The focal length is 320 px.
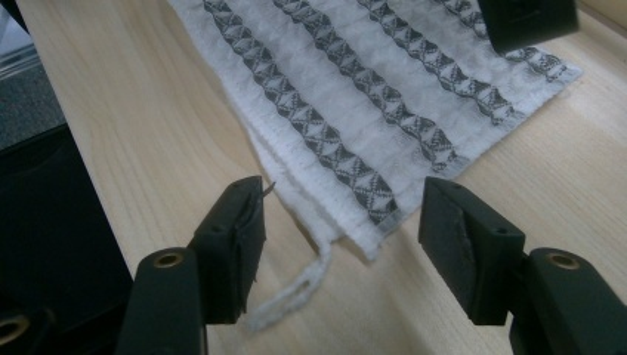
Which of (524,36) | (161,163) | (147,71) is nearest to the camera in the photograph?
(524,36)

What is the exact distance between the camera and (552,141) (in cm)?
13.5

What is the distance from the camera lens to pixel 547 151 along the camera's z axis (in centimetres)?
13.3

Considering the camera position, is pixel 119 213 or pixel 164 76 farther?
pixel 164 76

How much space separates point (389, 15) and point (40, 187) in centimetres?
27.6

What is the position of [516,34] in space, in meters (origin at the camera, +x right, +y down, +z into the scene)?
(0.066, -0.046, 0.104)

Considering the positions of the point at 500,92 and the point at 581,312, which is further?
the point at 500,92

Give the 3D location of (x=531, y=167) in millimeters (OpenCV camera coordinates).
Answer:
(89, -4, 129)

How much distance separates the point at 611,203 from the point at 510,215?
41mm

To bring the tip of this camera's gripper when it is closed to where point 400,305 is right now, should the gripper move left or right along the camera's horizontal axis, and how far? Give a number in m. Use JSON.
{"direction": "right", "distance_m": 0.020}

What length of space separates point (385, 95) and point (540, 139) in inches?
2.68

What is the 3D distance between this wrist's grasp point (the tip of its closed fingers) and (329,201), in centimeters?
0.8

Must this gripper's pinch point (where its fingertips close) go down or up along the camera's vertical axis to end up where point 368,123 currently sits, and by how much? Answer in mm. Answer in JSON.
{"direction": "up", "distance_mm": 29}

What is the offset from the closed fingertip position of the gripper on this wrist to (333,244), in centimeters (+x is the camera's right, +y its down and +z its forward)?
(-0.2, 1.8, 0.3)

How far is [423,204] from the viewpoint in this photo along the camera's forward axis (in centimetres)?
9.2

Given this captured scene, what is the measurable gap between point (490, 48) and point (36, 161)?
1.118 ft

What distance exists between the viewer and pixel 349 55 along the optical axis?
153mm

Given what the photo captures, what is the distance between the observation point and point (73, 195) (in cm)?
24.0

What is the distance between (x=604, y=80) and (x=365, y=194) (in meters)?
0.13

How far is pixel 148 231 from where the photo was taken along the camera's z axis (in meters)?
0.12

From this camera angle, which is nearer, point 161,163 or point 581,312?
point 581,312

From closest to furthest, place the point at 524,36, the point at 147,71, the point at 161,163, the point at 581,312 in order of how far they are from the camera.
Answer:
the point at 581,312 < the point at 524,36 < the point at 161,163 < the point at 147,71

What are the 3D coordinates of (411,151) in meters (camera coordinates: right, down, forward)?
(0.040, -0.010, 0.130)

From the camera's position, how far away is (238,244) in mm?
71

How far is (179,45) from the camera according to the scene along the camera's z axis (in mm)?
157

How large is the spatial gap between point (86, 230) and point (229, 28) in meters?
0.18

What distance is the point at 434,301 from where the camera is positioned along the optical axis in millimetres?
107
